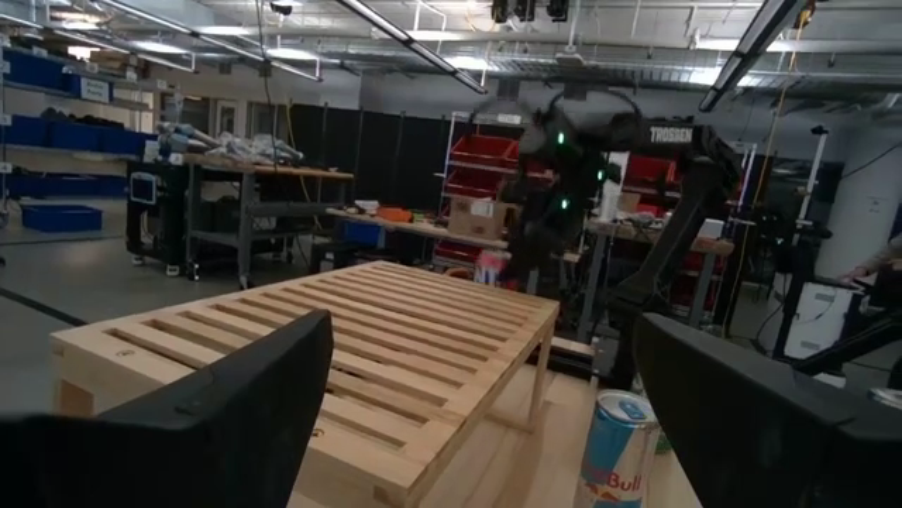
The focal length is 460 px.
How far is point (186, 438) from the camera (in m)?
0.054
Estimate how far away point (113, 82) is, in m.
4.844
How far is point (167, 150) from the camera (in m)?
3.572
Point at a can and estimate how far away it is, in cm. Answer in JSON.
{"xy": [618, 457], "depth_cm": 36.2}
